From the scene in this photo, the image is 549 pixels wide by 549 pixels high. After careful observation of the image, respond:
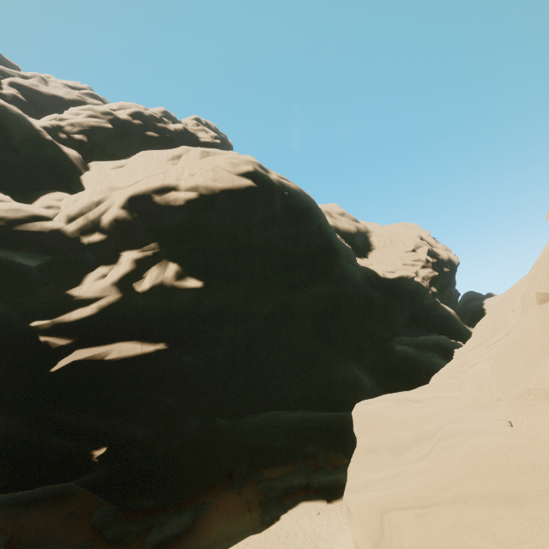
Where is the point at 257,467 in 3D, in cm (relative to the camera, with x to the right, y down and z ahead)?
(-151, 1740, 2480)

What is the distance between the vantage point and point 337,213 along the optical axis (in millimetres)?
74750

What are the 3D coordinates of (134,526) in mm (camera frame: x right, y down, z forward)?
(-10155, 18229, 19875)

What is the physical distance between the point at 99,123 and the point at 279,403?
47.5 meters

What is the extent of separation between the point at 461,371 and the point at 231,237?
80.5 ft

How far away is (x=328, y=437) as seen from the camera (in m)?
28.3

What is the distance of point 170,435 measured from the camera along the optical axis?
854 inches

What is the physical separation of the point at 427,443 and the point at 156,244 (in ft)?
83.0

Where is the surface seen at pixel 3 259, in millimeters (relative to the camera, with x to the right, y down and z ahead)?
(-24756, -1373, 25109)

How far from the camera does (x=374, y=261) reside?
64.0 meters

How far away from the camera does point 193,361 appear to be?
2584cm

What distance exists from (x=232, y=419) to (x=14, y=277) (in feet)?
76.0

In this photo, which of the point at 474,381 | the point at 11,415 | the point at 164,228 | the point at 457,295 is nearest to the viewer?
the point at 474,381

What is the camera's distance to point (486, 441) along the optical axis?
4984 millimetres

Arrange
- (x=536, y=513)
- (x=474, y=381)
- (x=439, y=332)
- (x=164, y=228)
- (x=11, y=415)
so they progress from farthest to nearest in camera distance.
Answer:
1. (x=439, y=332)
2. (x=164, y=228)
3. (x=11, y=415)
4. (x=474, y=381)
5. (x=536, y=513)

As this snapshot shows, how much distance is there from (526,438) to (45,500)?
113ft

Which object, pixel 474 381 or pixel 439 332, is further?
pixel 439 332

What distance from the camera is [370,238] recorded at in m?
72.8

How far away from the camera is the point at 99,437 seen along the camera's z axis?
1838cm

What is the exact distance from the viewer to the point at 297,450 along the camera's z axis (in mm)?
26609

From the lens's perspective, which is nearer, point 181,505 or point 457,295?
point 181,505

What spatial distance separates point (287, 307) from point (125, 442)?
20.0m

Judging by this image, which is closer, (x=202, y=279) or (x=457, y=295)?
(x=202, y=279)
